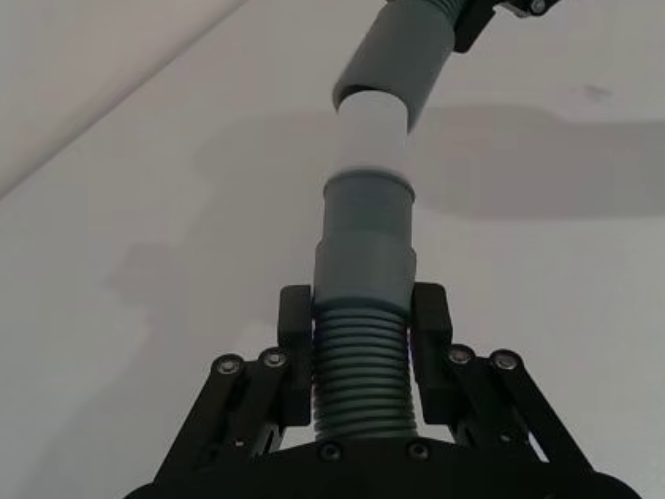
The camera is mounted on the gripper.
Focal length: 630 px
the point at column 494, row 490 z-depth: 4.2 in
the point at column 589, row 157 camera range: 15.3 in
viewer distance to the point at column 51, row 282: 12.2 in
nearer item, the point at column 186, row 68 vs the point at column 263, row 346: The point at column 263, row 346
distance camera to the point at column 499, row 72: 18.1 in
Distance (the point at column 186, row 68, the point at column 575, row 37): 12.1 in
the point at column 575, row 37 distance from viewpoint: 19.4 in
